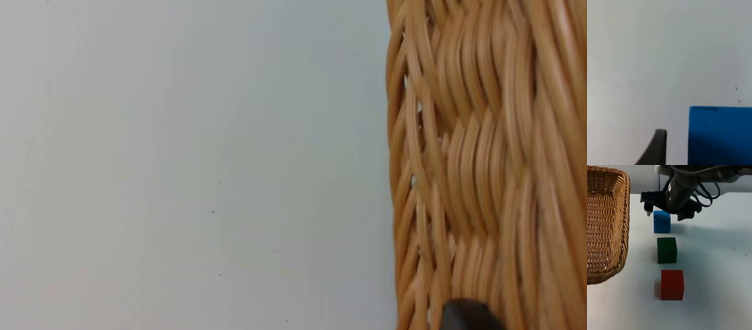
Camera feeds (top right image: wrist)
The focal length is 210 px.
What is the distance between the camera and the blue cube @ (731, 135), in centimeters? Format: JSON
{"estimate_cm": 11.8}
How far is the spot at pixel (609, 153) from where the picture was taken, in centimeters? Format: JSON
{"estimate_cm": 18.3}
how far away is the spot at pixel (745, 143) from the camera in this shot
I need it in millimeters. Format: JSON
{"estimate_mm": 115}
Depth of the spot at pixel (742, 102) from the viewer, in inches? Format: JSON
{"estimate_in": 6.6}
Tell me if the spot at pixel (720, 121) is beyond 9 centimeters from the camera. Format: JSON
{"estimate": true}
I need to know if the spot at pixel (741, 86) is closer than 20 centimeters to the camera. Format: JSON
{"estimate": true}
